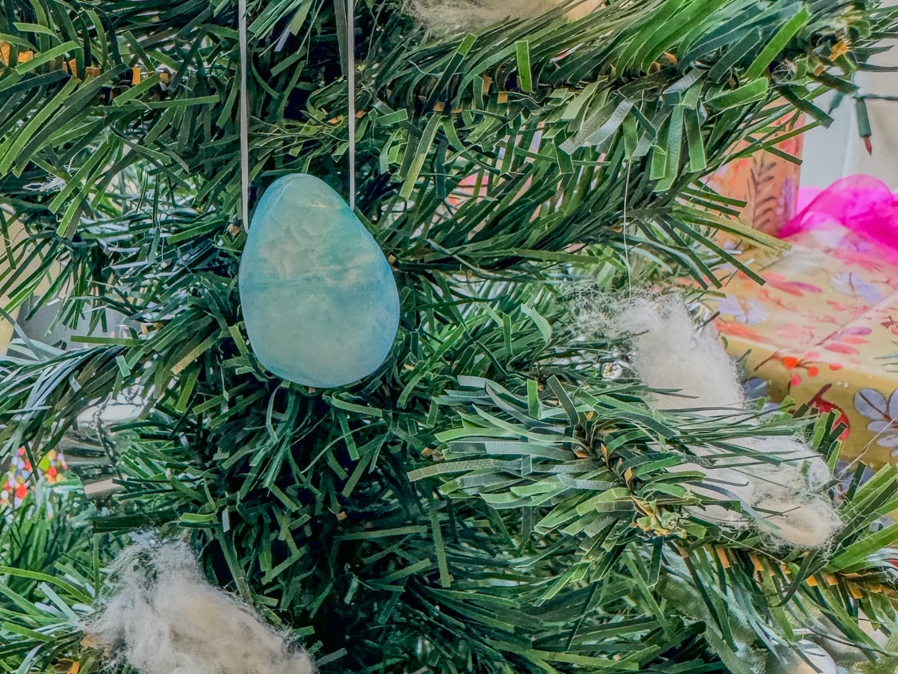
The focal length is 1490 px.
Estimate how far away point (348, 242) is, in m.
0.267
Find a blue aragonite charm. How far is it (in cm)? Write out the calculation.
Pixel: (314, 286)
Edges: (289, 175), (340, 384)
Size in the image = sqrt((340 - 289)^2 + (384 - 175)^2) = 215 px
Actual size ≈ 3.9 cm
Distance = focal length * actual size / size in the image = 1490 * 3.9 / 215 = 27.0 cm
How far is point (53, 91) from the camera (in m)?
0.262
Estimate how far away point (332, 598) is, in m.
0.329
